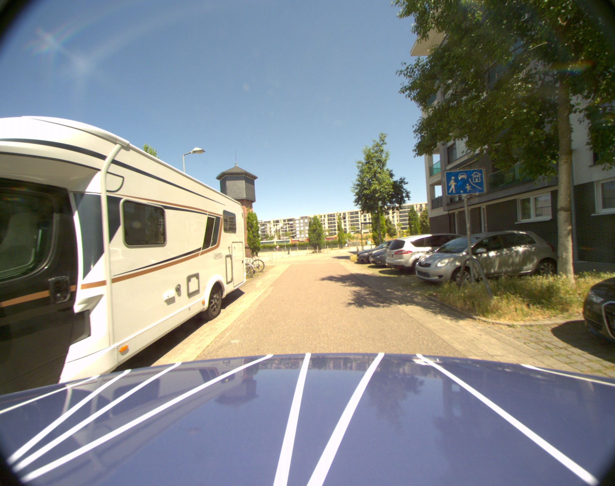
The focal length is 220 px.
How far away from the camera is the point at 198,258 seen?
13.1ft

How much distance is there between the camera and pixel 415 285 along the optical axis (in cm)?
759

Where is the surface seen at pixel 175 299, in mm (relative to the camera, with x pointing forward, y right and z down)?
(3295, -2026, 824)

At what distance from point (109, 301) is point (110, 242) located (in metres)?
0.61

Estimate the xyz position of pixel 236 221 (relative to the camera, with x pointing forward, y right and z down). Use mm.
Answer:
(6143, -2057, -662)

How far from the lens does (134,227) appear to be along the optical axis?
8.94 ft

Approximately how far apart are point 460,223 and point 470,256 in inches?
444

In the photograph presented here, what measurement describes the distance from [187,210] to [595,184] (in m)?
13.5

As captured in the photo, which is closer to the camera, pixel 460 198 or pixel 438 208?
pixel 460 198

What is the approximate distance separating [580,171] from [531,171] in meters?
5.99

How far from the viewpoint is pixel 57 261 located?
6.17 feet

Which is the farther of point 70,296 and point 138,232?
point 138,232

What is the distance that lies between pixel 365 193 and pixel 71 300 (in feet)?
54.2

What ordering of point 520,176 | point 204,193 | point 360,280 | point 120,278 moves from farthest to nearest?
point 360,280
point 520,176
point 204,193
point 120,278

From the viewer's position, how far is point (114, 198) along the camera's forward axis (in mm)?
2315

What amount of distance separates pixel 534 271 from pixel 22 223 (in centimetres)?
977

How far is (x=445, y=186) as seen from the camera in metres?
5.18

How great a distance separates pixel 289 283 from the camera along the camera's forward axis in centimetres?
895

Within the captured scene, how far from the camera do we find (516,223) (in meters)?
11.2

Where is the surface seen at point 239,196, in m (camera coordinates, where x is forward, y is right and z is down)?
(42.80, -13.65, -9.71)

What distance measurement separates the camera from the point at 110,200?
89.0 inches

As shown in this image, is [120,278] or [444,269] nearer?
[120,278]

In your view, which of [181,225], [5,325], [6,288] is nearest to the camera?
[5,325]
